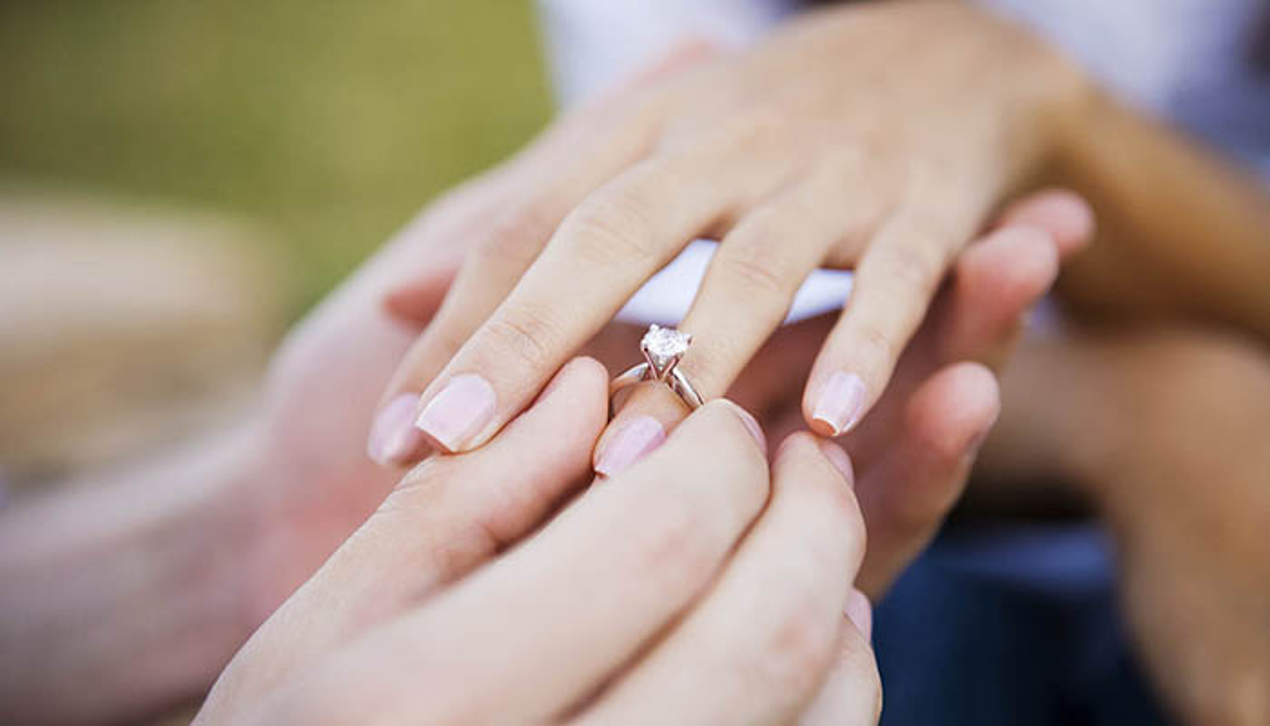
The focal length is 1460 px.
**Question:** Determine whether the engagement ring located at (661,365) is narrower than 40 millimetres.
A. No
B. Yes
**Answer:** B

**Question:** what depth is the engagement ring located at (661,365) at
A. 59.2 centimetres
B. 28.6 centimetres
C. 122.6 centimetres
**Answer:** B

